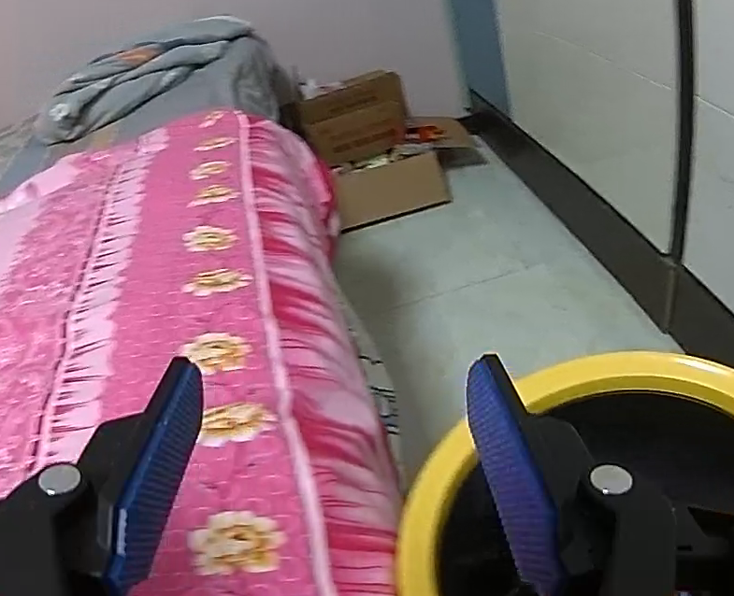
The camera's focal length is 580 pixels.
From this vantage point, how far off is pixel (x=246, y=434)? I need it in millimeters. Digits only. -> 343
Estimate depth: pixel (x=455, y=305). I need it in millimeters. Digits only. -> 1282
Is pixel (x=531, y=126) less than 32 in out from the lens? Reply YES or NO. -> NO
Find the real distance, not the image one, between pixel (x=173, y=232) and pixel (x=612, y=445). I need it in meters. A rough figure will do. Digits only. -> 0.46
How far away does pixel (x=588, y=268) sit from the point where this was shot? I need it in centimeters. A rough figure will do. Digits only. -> 126
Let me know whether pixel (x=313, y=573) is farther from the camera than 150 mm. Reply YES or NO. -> YES
